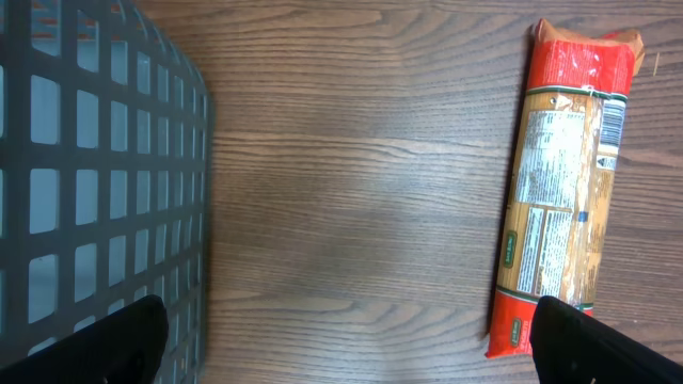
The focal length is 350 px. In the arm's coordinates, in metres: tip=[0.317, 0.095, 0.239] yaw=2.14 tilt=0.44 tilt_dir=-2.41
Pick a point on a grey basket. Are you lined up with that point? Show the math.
Grey basket: at (108, 111)
Spot straight below the gripper: (361, 222)
Error right in the image ≈ -0.139 m
Error up in the image ≈ 0.076 m
Image right, in the arm's axes = (cos(yaw), sin(yaw)) = (cos(2.14), sin(2.14)) = (-0.539, 0.842)
Image up, in the arm's axes = (-sin(yaw), cos(yaw)) = (-0.842, -0.539)
Move = error right × image right + error up × image up = -0.139 × (-0.539, 0.842) + 0.076 × (-0.842, -0.539) = (0.011, -0.158) m
New position = tip + move = (0.317, 0.095) + (0.011, -0.158) = (0.328, -0.063) m
Length of the move = √(0.011² + (-0.158)²) = 0.158 m
Lined up (within 0.02 m)? 0.158 ≥ 0.02, so no
